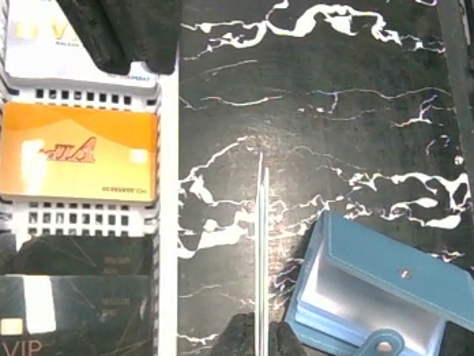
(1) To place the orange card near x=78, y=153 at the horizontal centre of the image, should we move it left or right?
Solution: right
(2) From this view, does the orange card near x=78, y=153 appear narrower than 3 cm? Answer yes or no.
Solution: no
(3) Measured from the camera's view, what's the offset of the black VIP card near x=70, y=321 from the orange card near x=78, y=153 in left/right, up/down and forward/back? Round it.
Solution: 0 cm left, then 9 cm down, then 1 cm back
